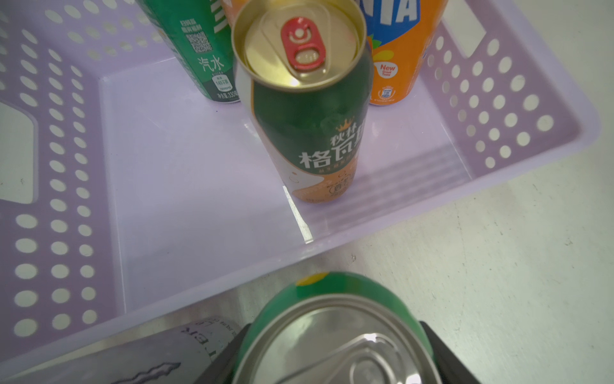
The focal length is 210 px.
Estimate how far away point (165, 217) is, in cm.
18.9
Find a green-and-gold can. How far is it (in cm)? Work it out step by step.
Position in the image: (309, 133)
Edges: (242, 101), (369, 101)
Size in pixels = 369 − 242 = 127 px
Actual size ≈ 5.7 cm
Distance from the camera = focal length × actual size ÷ size in pixels = 210 × 5.7 ÷ 127 = 9.4 cm
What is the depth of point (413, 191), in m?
0.19
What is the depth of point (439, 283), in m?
0.17
